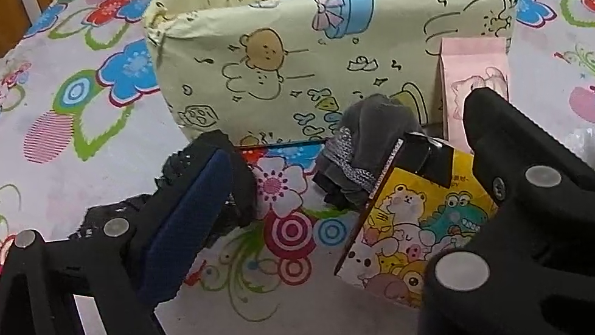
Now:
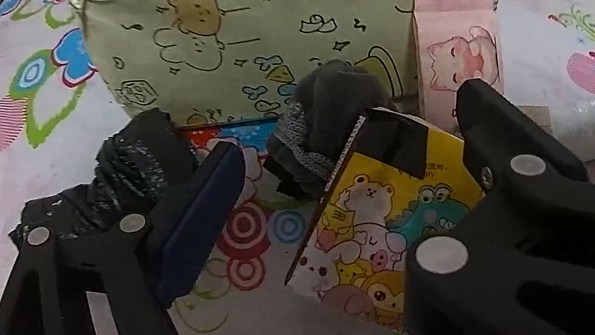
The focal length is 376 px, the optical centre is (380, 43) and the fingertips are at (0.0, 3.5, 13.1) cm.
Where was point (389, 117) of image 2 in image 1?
[422, 140]
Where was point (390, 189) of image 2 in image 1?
[423, 196]
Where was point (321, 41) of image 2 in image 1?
[364, 78]
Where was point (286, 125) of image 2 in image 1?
[336, 146]
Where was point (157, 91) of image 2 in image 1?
[218, 115]
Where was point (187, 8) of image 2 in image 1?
[256, 48]
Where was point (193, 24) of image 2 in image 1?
[259, 60]
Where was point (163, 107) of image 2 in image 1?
[223, 129]
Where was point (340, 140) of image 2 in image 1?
[380, 159]
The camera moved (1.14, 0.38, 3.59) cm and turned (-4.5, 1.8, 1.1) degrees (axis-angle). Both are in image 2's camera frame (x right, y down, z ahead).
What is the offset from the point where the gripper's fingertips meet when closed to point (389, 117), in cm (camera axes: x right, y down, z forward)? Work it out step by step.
Same point in image 1: (422, 140)
Lens distortion: too large to triangulate
Estimated depth ≈ 13.1 cm
Right of the camera = (x - centre x) * depth / focal length = (389 - 380) * 13.1 / 376 = 0.3 cm
Down from the camera = (y - centre y) * depth / focal length = (117 - 43) * 13.1 / 376 = 2.6 cm
Offset = (right, down, depth) - fingertips = (0.3, 2.6, 13.1) - (0.0, 3.5, 13.1) = (0.3, -0.9, 0.0) cm
Would closing now pinch that exact spot? yes
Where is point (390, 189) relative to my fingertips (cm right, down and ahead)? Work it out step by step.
Same point in image 1: (423, 196)
Lens distortion: too large to triangulate
Estimated depth ≈ 11.7 cm
Right of the camera ≈ 0.3 cm
Down from the camera ≈ 4.8 cm
Offset = (right, down, depth) - fingertips = (0.3, 4.8, 11.7) - (0.0, 3.5, 13.1) = (0.3, 1.3, -1.4) cm
Would closing now pinch that exact spot? yes
